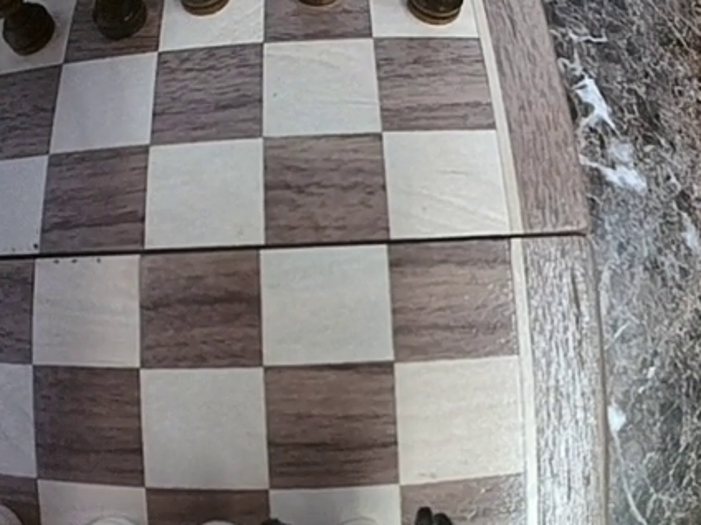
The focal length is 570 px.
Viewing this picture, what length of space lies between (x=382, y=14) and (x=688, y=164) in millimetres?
117

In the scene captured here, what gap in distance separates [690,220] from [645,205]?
19mm

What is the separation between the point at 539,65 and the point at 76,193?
133 millimetres

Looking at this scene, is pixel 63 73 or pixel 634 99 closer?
pixel 63 73

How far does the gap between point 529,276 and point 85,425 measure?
0.117 meters

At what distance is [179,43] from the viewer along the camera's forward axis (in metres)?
0.148

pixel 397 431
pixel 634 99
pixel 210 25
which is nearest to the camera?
pixel 397 431

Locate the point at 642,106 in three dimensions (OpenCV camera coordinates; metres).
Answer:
(0.103, -0.054, 0.176)

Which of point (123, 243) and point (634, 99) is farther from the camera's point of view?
point (634, 99)

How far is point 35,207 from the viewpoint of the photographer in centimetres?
13.7

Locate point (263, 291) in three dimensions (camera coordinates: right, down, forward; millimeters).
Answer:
(-21, 7, 135)

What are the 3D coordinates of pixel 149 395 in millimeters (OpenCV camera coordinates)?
(-48, 32, 129)

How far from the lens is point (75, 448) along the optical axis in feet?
0.413

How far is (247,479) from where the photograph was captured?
0.414 feet

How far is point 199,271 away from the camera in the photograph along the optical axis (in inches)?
5.32

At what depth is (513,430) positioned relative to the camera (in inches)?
5.11

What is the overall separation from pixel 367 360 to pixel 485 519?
4.9 cm

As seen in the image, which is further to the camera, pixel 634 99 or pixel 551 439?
pixel 634 99

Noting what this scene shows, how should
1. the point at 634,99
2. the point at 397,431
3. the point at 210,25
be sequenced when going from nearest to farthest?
the point at 397,431, the point at 210,25, the point at 634,99

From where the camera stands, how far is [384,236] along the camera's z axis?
0.453 ft

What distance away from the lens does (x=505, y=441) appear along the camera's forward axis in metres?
0.129

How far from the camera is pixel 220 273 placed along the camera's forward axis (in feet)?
0.444

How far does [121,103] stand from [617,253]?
6.08 inches
